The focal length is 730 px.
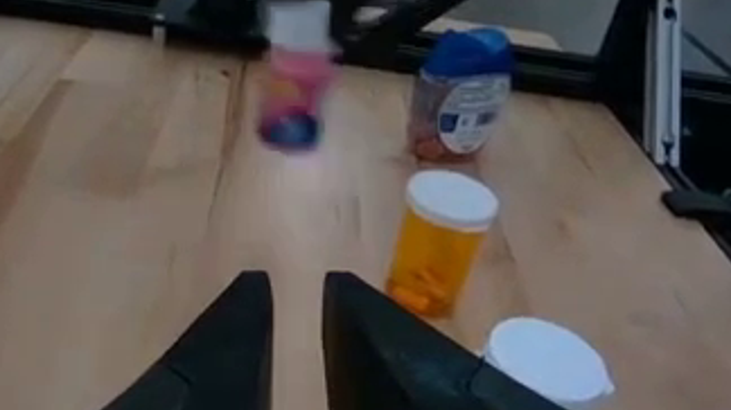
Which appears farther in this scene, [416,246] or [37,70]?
[37,70]

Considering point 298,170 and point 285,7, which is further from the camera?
point 298,170

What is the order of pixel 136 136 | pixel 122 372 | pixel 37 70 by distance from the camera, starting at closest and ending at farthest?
pixel 122 372 < pixel 136 136 < pixel 37 70

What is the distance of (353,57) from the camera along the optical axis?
0.681 meters

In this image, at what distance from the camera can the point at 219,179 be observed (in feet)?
1.535

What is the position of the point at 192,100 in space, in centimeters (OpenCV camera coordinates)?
(-13.5, -8.2, 55.4)

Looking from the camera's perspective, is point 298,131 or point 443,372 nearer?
point 443,372

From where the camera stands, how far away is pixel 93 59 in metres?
0.581

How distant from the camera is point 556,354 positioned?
0.266 m

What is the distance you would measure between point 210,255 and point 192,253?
10mm

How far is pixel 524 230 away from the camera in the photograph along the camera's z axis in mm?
496

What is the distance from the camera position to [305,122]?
0.405m

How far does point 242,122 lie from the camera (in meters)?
0.542

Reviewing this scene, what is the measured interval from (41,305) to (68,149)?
152 mm

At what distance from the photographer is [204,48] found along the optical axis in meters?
0.645

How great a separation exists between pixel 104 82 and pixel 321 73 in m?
0.240

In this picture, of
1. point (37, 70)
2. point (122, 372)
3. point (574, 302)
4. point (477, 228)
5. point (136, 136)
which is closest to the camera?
point (122, 372)

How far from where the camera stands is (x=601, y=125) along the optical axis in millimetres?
674

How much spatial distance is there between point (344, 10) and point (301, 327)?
16.4cm

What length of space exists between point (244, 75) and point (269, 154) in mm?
133

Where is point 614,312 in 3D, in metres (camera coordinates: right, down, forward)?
(0.137, 0.060, 0.443)

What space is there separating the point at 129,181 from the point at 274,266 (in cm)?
11.4

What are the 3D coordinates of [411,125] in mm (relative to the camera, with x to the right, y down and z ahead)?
(31, -59, 552)
